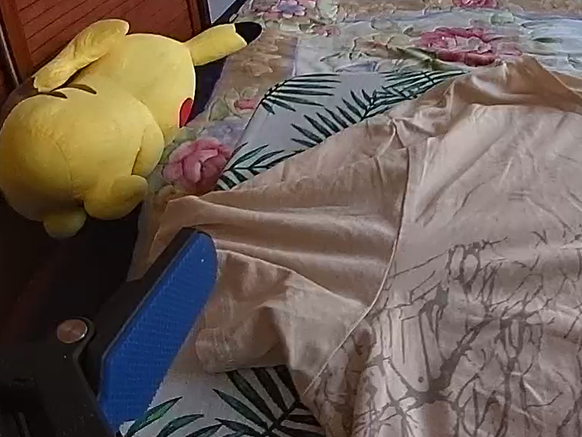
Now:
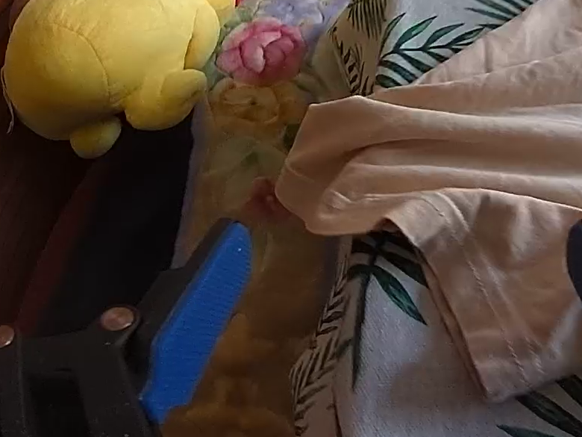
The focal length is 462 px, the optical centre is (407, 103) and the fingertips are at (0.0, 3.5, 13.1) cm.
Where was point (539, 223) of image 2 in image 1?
[261, 275]
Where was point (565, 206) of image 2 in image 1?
[281, 267]
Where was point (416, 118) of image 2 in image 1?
[216, 210]
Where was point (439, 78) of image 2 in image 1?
[244, 187]
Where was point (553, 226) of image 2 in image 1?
[271, 278]
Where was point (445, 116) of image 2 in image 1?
[233, 210]
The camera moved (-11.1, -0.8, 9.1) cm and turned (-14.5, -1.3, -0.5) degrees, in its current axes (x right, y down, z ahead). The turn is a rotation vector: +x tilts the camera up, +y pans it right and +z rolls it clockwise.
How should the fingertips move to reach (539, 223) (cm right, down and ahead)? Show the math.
Match in image 1: (261, 275)
Lens distortion: too large to triangulate
Estimated depth ≈ 13.7 cm
Right of the camera ≈ 4.1 cm
Down from the camera ≈ 3.8 cm
Offset = (right, down, depth) - fingertips = (4.1, 3.8, 13.7) - (0.0, 3.5, 13.1) = (4.1, 0.3, 0.6) cm
Between the fingers? maybe
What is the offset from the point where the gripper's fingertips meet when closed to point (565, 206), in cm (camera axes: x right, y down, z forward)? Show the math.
Match in image 1: (281, 267)
Lens distortion: too large to triangulate
Estimated depth ≈ 14.1 cm
Right of the camera ≈ 5.1 cm
Down from the camera ≈ 3.3 cm
Offset = (right, down, depth) - fingertips = (5.1, 3.3, 14.1) - (0.0, 3.5, 13.1) = (5.1, -0.2, 1.0) cm
Between the fingers? no
